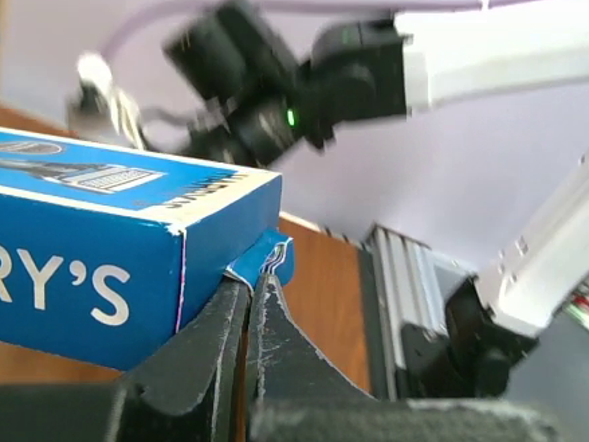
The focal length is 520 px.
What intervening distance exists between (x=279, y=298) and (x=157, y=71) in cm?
63.5

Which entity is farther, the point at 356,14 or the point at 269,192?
the point at 356,14

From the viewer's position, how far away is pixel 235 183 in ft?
0.52

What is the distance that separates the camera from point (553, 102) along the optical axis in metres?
0.69

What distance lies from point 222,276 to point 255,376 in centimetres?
5.8

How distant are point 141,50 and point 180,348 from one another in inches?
25.91

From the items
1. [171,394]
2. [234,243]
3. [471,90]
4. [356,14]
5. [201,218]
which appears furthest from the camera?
[356,14]

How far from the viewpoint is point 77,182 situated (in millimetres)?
130

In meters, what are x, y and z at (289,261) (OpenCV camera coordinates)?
(-0.002, 0.013, 0.174)

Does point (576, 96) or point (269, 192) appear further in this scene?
point (576, 96)

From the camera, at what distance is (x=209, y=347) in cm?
9.2

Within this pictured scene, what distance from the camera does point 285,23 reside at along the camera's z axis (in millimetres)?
644

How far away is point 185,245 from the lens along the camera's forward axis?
0.11 meters

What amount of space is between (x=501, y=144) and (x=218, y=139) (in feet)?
1.62

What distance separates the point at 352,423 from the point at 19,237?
0.335ft

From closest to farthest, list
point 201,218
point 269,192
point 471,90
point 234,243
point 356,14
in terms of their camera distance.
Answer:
point 201,218, point 234,243, point 269,192, point 471,90, point 356,14

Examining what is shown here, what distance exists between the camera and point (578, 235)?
0.43 metres

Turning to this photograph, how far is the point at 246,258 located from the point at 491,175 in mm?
685

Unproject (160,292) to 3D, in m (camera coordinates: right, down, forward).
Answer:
(-0.029, 0.015, 0.111)

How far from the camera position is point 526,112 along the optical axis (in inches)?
27.61

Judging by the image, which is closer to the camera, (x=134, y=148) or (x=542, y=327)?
(x=134, y=148)

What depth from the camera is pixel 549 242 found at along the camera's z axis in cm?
44.2

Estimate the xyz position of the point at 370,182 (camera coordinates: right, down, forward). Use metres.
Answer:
(0.112, -0.058, 0.777)
